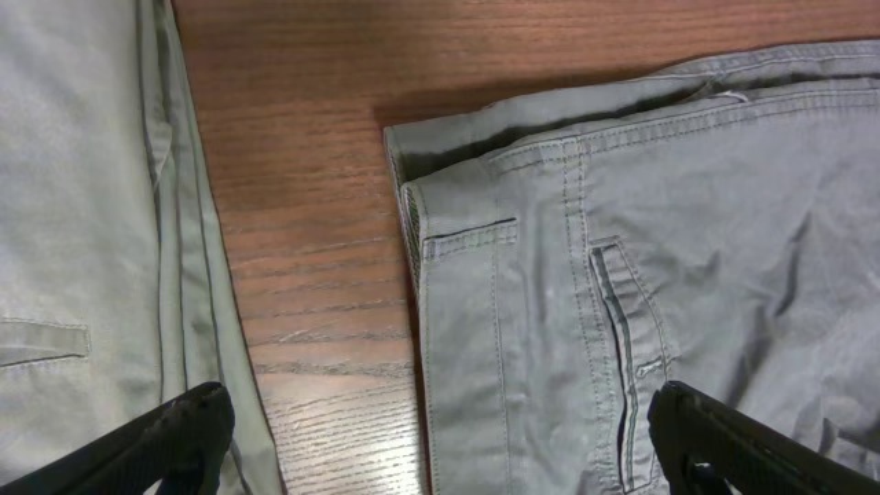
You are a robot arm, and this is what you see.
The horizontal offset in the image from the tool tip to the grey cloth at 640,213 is 10.0 cm right.
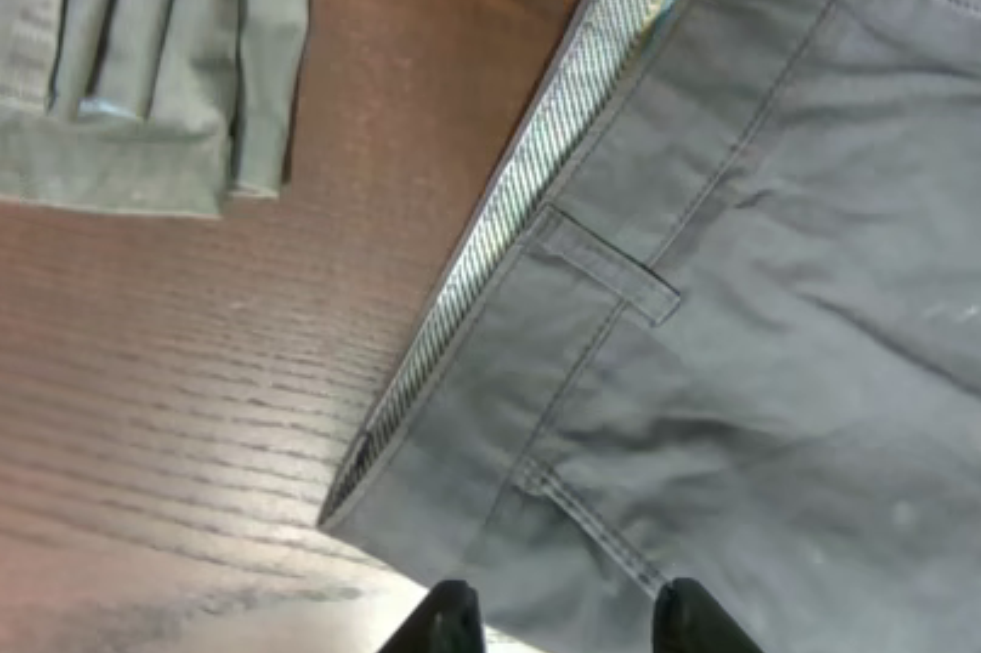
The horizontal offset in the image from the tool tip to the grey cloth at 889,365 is 10.5 cm right.
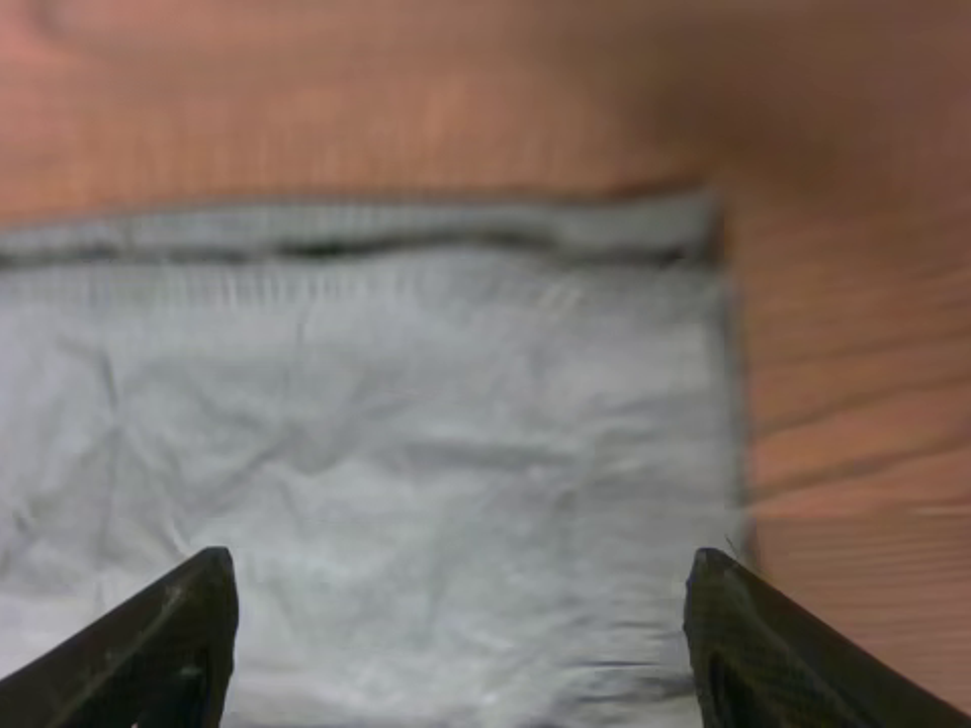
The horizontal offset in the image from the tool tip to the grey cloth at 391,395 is 3.0 cm left.
